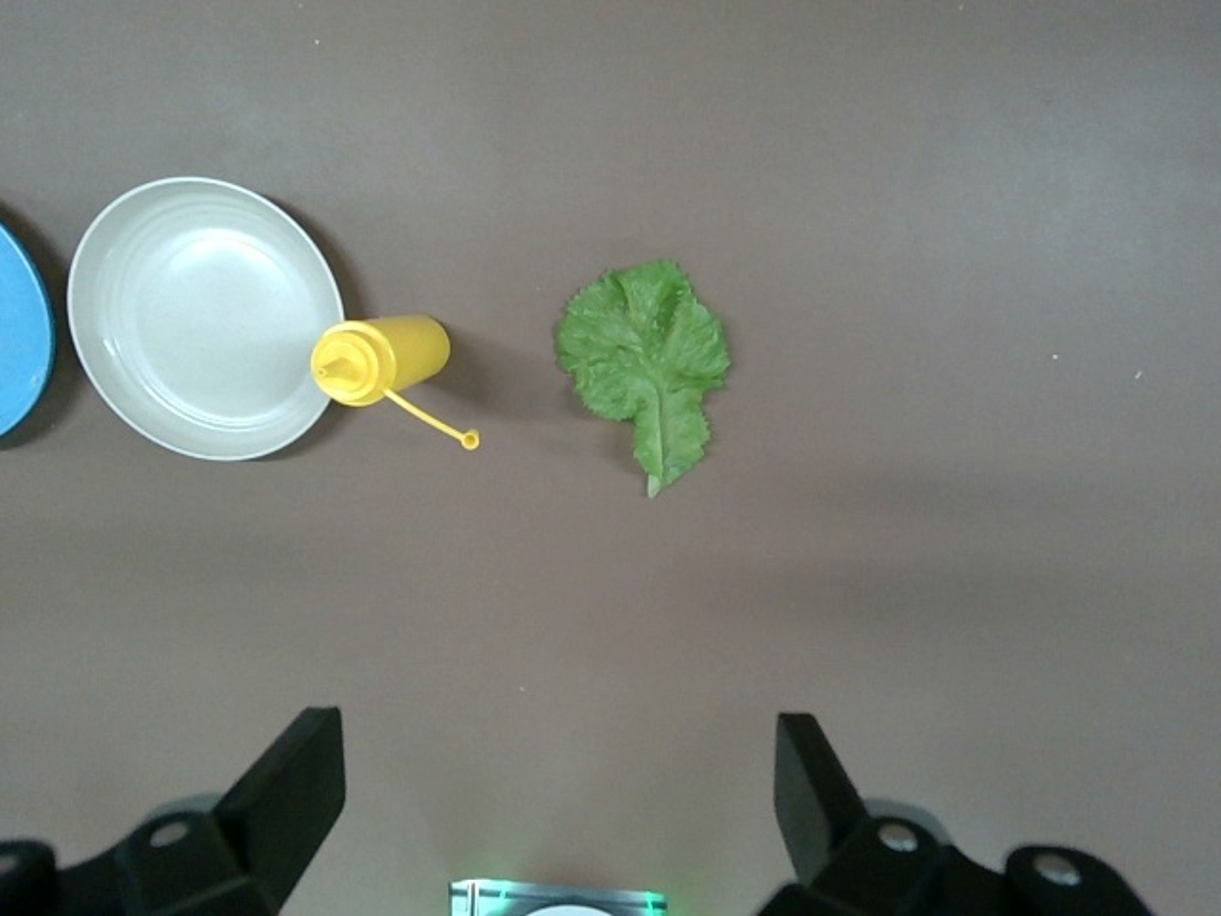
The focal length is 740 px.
the leaf at (x=641, y=352) width (centimetres): 11.0
lens-to-leaf at (x=641, y=352) distance (centimetres): 52.4
